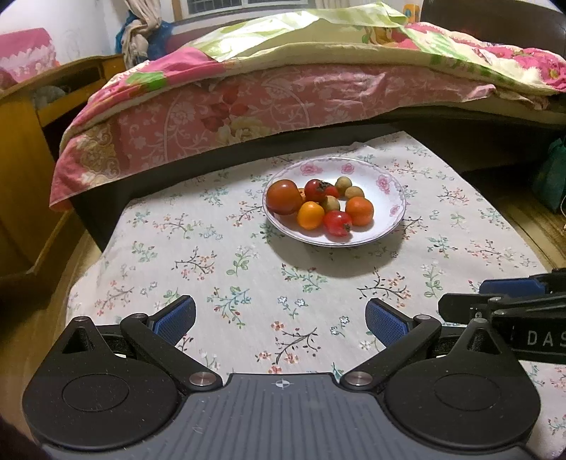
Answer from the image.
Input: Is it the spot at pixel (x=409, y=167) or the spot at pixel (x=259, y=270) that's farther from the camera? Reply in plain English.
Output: The spot at pixel (x=409, y=167).
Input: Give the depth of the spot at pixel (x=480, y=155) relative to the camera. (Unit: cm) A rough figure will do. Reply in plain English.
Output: Roughly 56 cm.
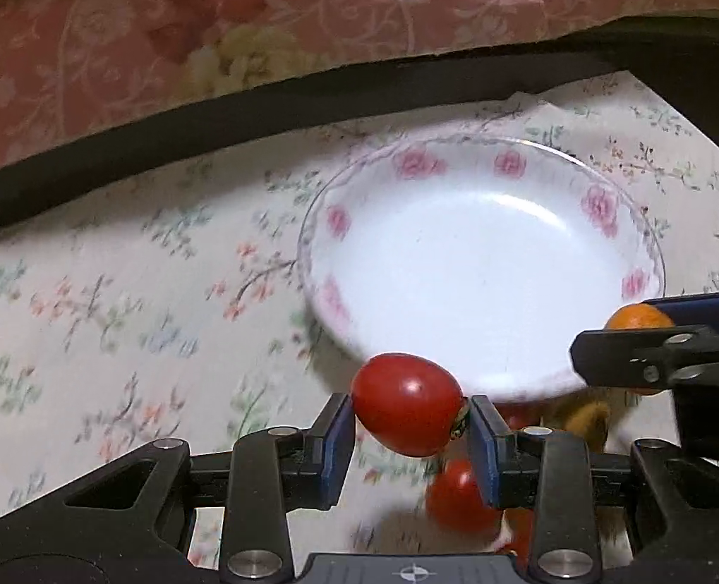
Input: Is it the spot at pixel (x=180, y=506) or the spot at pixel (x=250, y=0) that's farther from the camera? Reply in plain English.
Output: The spot at pixel (x=250, y=0).
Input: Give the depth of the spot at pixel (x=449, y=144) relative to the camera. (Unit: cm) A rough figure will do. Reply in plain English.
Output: Roughly 31 cm.
